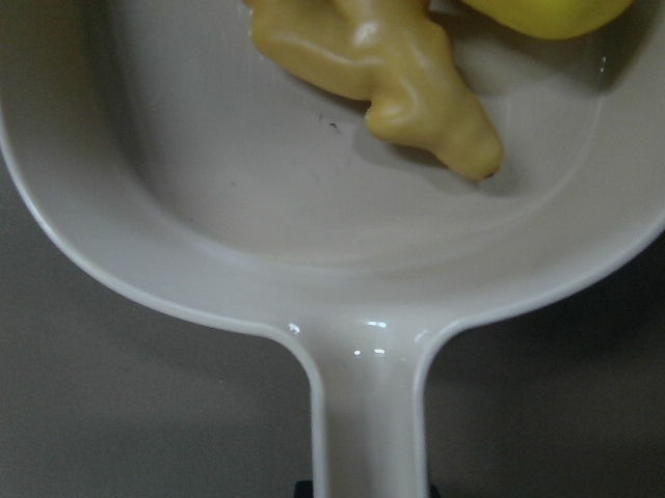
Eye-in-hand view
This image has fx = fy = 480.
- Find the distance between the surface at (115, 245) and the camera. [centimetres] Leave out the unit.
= 16.4
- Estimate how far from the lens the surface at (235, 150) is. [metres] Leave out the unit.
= 0.194
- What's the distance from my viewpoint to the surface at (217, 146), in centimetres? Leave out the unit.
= 19.5
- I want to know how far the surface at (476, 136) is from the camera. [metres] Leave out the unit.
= 0.163
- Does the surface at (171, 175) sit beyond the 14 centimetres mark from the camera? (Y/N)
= Y
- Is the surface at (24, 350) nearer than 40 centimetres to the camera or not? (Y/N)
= Y
